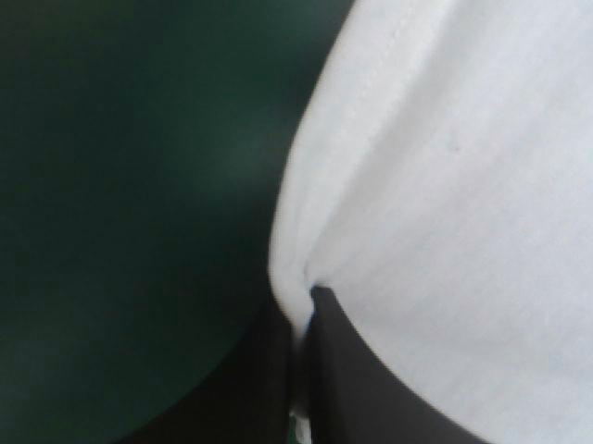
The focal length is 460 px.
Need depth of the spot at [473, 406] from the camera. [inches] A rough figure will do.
6 inches
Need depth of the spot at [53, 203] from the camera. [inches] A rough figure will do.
5 inches
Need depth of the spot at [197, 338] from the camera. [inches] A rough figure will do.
5 inches
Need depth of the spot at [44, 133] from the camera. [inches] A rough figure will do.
4 inches
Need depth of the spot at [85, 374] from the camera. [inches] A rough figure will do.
5 inches
